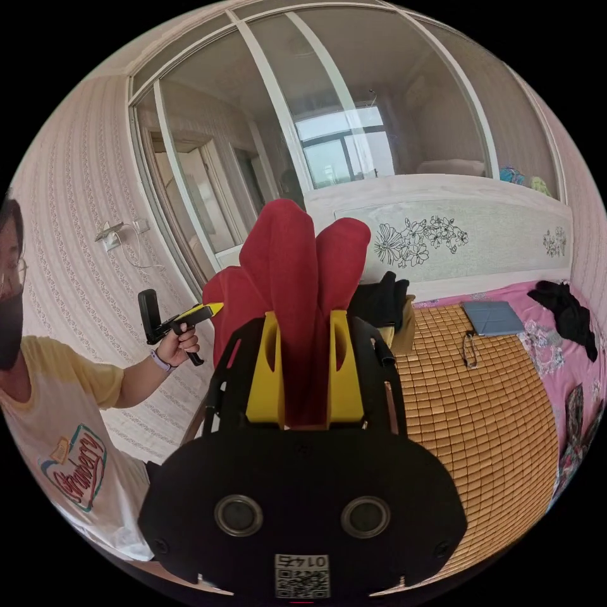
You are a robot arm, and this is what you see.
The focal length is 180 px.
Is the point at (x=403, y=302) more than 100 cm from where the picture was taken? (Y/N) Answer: N
